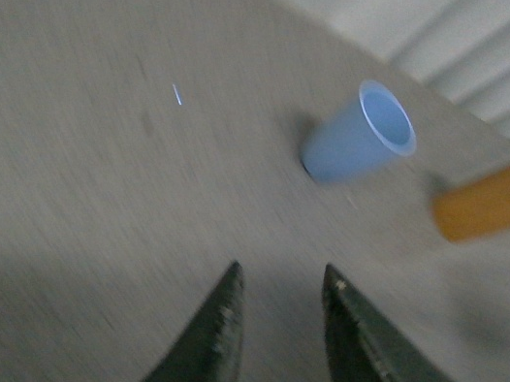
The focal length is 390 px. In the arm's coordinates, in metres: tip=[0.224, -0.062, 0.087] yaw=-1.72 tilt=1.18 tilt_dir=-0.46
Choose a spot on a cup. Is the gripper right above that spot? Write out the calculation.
Cup: pixel (370, 134)
Spot straight below the gripper: (57, 364)
Gap right in the image ≈ 0.197 m
Gap up in the image ≈ 0.212 m
Image right, in the arm's axes = (cos(yaw), sin(yaw)) = (cos(-1.72), sin(-1.72)) = (-0.149, -0.989)
Image up, in the arm's axes = (-sin(yaw), cos(yaw)) = (0.989, -0.149)
Move = gap right × image right + gap up × image up = 0.197 × (-0.149, -0.989) + 0.212 × (0.989, -0.149) = (0.180, -0.226) m
Goal = tip + move = (0.224, -0.062) + (0.180, -0.226) = (0.404, -0.288) m
Length of the move = √(0.180² + (-0.226)²) = 0.289 m
Lined up (within 0.02 m)? 0.289 ≥ 0.02, so no
